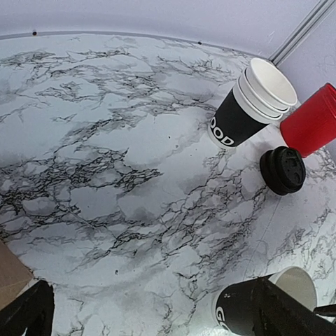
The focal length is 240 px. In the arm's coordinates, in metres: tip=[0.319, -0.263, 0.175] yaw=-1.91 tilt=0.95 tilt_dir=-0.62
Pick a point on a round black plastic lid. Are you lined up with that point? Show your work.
Round black plastic lid: at (282, 170)
Going straight down, the gripper lands at: (98, 287)
Gap right in the image ≈ 0.284 m
Gap up in the image ≈ 0.168 m
Image right, in the arm's axes = (cos(yaw), sin(yaw)) = (cos(-1.91), sin(-1.91)) = (-0.333, -0.943)
Image up, in the arm's axes = (-sin(yaw), cos(yaw)) = (0.943, -0.333)
Move = gap right · image right + gap up · image up = 0.284 · (-0.333, -0.943) + 0.168 · (0.943, -0.333) = (0.064, -0.324) m
New position = tip + move = (0.319, -0.263) + (0.064, -0.324) = (0.383, -0.587) m
Length of the move = √(0.064² + (-0.324)²) = 0.330 m
Lined up (within 0.02 m)? 0.330 ≥ 0.02, so no
